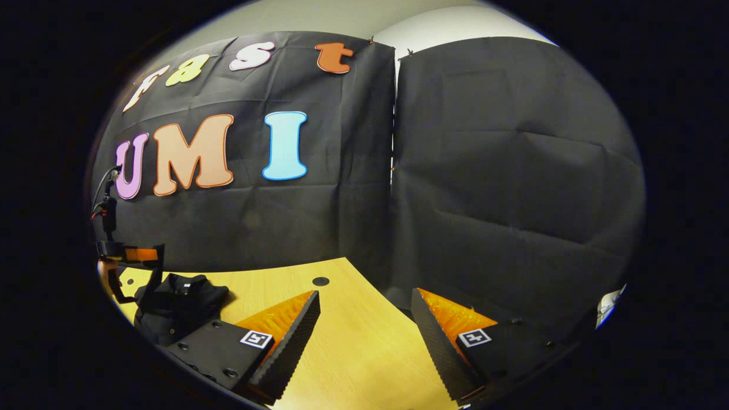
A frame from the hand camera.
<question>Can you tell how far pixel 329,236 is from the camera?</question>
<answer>About 748 mm from the camera.</answer>
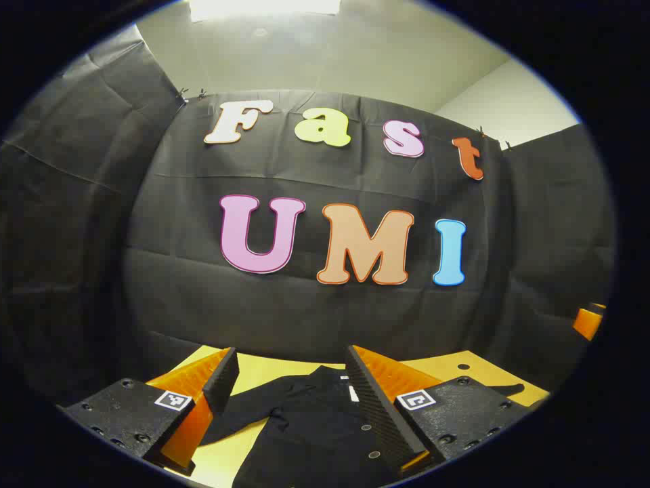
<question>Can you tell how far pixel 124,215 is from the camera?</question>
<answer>About 556 mm from the camera.</answer>
